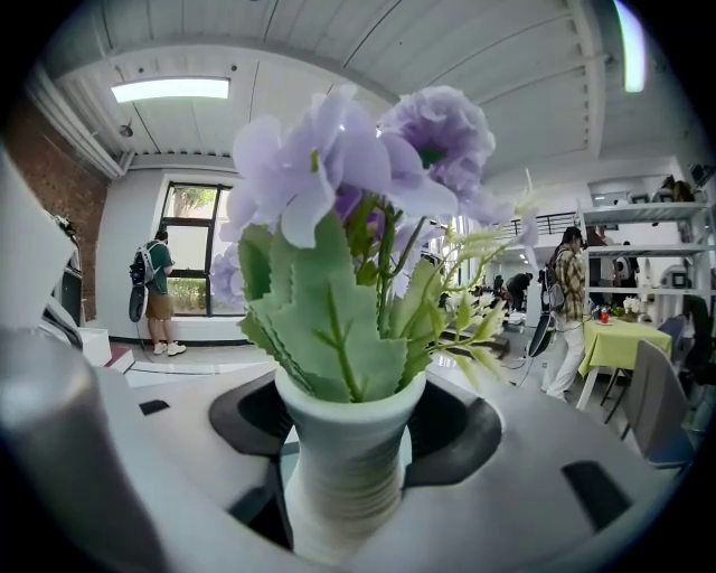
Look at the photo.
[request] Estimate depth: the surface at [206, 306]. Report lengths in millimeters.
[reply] Around 2136 mm
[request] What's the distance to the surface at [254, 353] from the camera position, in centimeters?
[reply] Around 195 cm
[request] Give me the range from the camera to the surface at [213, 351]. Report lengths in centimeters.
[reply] Around 178 cm
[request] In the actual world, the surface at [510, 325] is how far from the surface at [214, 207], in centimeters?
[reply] Around 545 cm
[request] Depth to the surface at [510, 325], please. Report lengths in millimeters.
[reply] Around 2377 mm
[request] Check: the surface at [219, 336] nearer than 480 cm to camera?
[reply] Yes
